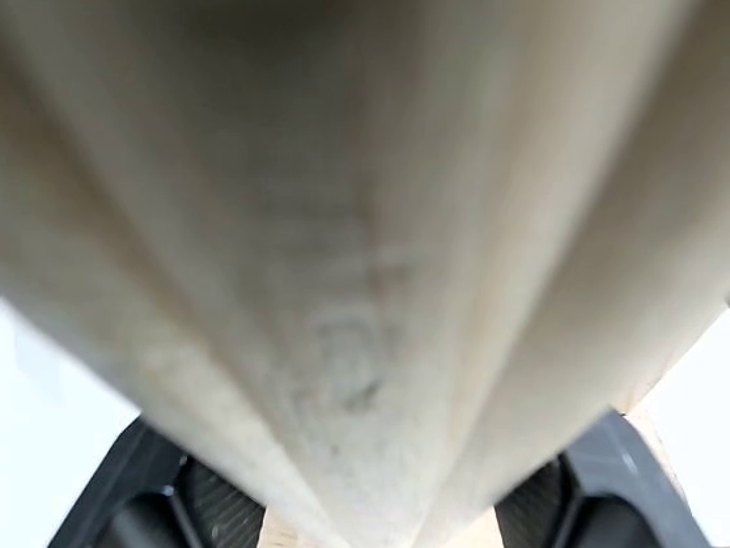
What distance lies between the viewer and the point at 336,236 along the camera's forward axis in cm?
4.5

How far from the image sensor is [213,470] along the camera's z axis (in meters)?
0.063

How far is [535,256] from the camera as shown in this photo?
0.047 m

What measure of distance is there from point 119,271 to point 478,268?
1.68 inches

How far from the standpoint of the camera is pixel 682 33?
41mm

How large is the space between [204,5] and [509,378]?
54 millimetres

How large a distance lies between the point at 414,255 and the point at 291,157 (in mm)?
17

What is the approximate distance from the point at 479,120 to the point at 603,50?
14 mm

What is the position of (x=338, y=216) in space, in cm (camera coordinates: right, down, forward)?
(-0.3, -0.6, 4.4)

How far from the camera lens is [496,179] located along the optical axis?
4.3cm

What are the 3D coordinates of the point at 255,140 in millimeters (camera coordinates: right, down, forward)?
(-11, -14, 42)

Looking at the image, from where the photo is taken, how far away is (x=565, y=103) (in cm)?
4.2

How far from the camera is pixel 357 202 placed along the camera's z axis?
0.143ft

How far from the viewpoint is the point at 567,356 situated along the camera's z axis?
52 mm

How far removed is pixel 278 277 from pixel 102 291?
0.022 m

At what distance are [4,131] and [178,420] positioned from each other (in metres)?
0.040

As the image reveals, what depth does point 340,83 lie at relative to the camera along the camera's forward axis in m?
0.040

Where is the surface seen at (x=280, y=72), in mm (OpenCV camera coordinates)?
(-8, -19, 40)
